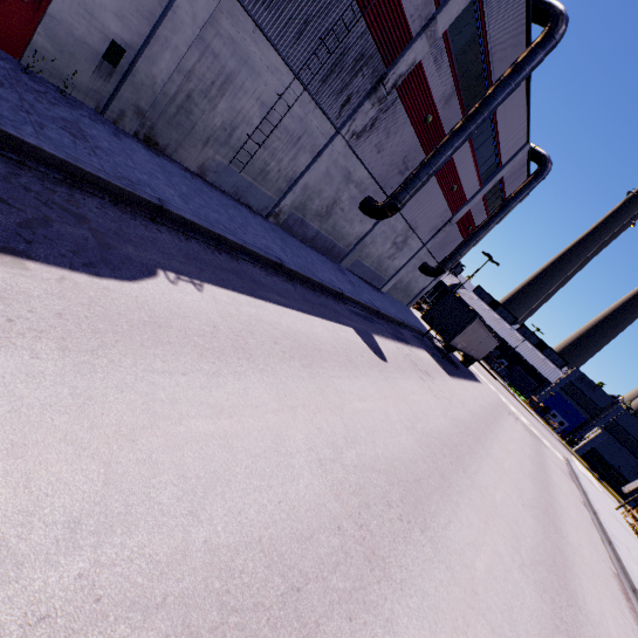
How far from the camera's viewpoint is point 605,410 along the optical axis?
61907 millimetres

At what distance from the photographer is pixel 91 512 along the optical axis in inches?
116

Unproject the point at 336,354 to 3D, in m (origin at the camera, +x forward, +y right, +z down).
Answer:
(10.62, 0.47, 0.99)

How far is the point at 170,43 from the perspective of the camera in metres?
10.0

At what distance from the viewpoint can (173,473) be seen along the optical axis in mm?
3770

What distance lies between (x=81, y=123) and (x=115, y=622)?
10.0 m

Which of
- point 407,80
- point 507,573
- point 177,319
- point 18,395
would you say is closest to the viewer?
point 18,395

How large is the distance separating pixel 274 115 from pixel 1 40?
804 centimetres

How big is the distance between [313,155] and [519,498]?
15.6 m

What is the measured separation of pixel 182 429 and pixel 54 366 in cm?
147

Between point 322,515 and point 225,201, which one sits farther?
point 225,201

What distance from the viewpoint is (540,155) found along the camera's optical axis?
1166 inches

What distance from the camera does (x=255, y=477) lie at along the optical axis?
4.61 metres

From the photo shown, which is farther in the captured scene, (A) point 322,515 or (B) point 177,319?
(B) point 177,319

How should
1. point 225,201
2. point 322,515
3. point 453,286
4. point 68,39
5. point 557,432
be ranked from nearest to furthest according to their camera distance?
1. point 322,515
2. point 68,39
3. point 225,201
4. point 557,432
5. point 453,286

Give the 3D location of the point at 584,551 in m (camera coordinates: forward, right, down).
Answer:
(14.67, 9.91, 8.71)

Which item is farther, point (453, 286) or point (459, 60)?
point (453, 286)

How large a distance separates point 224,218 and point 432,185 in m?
17.2

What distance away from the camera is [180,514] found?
3.50m

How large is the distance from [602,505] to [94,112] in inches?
1545

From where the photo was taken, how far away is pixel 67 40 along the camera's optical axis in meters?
8.88

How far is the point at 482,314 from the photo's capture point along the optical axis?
76.4 metres

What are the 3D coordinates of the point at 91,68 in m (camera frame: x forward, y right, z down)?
(9.57, -6.05, -6.66)
